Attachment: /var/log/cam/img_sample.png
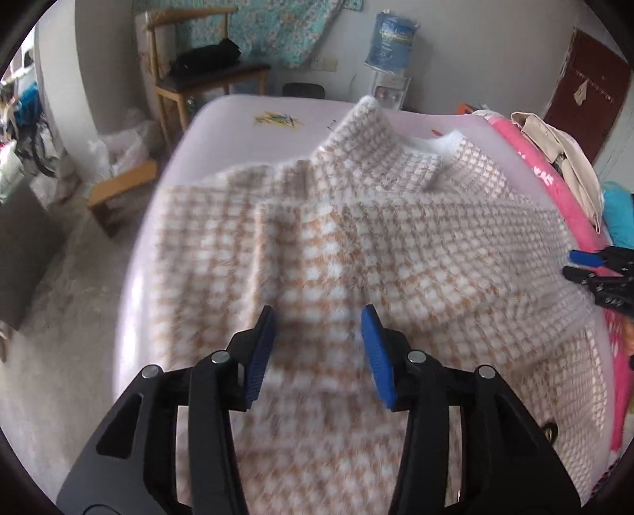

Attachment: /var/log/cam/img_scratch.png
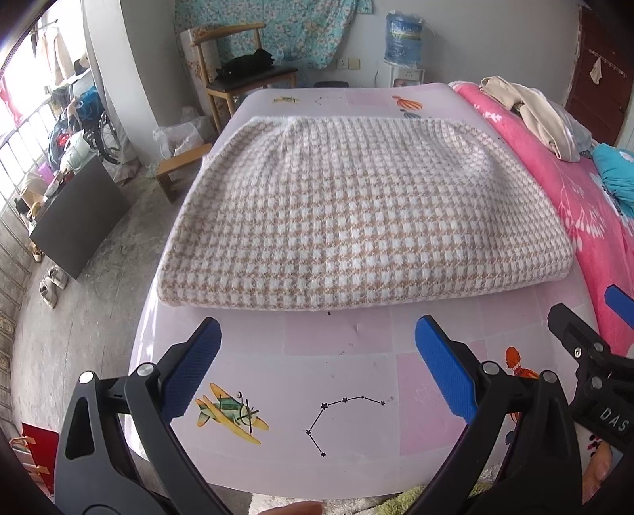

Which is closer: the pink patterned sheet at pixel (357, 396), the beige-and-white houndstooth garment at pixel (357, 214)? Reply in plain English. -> The pink patterned sheet is closest.
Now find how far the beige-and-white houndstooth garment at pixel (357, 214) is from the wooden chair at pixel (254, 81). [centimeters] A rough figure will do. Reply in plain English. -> About 102 cm.
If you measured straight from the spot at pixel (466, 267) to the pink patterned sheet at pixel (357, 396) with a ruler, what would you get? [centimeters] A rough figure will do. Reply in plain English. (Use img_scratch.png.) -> approx 14 cm
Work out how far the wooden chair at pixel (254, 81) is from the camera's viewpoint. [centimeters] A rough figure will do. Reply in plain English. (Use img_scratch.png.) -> Maybe 85 cm.
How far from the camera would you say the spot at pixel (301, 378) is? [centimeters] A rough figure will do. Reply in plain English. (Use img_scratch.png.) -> Maybe 18 cm.
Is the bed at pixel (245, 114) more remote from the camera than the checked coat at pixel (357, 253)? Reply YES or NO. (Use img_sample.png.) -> YES.
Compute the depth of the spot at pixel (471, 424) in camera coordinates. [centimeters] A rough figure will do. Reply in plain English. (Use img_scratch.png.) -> 4 cm or so.
